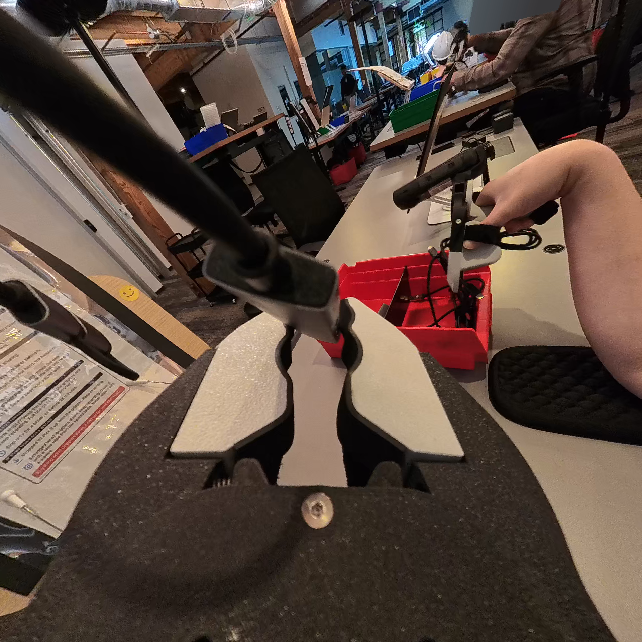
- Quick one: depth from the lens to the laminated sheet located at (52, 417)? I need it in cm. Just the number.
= 31.7
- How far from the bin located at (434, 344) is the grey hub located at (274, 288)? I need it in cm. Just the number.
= 38.6
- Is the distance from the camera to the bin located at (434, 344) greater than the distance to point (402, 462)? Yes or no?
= Yes
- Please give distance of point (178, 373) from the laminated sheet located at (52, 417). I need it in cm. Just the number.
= 14.3
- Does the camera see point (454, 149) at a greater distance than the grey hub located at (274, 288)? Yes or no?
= Yes
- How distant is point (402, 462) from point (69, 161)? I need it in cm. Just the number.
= 513.4
